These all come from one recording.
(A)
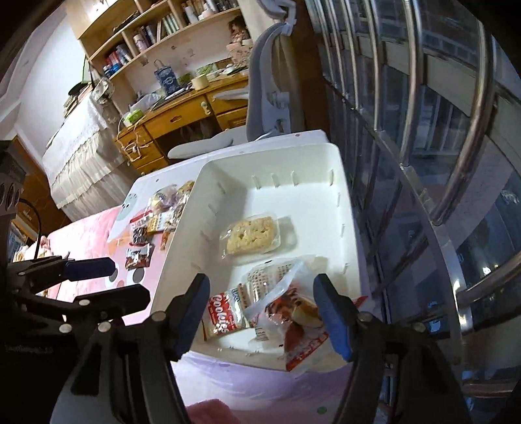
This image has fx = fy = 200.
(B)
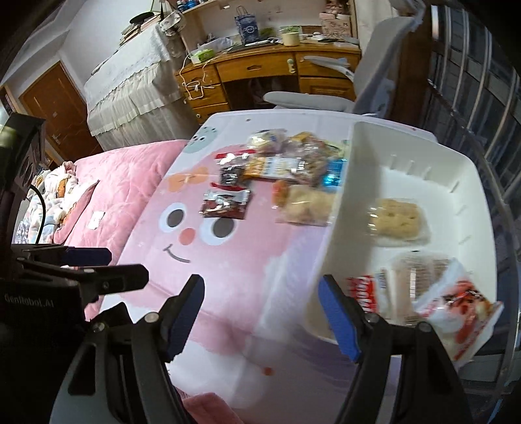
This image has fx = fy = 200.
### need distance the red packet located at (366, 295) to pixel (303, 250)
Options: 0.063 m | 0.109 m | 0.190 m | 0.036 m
0.109 m

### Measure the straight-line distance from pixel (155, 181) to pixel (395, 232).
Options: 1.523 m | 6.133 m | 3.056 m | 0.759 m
0.759 m

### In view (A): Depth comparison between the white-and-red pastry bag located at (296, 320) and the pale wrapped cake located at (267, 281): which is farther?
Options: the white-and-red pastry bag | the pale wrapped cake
the pale wrapped cake

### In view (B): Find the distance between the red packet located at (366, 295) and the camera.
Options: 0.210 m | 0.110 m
0.210 m

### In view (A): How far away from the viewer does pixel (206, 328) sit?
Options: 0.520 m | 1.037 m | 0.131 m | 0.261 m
0.261 m

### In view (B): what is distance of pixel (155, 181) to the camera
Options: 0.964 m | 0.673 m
0.673 m

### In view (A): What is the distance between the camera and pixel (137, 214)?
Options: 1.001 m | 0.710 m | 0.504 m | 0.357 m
0.504 m

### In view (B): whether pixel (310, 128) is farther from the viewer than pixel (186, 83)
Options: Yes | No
No

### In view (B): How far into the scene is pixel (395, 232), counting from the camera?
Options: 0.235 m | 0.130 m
0.235 m

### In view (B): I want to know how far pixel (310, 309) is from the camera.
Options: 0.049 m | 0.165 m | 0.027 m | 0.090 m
0.165 m

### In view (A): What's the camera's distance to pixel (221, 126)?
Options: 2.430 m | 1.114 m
1.114 m

